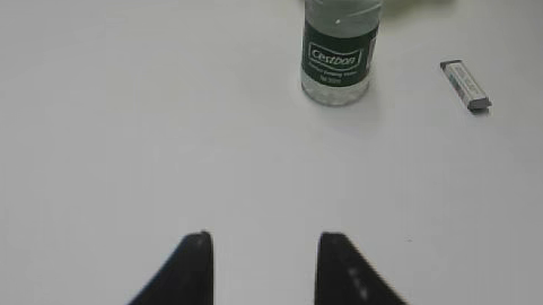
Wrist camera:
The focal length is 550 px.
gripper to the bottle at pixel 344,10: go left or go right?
right
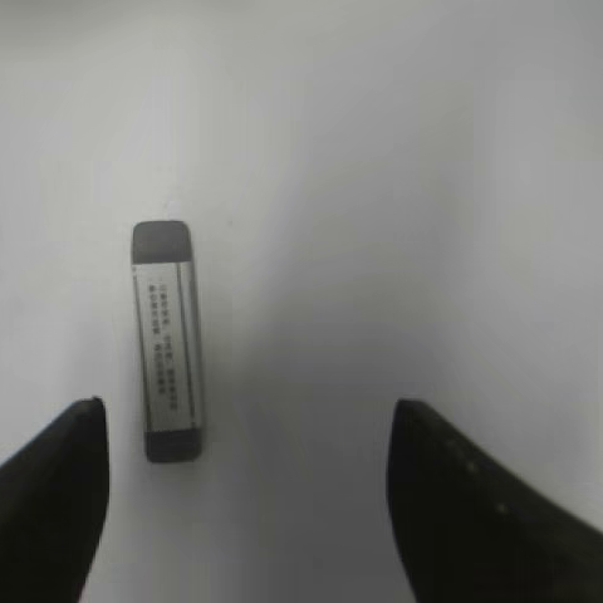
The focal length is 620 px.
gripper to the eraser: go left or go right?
left
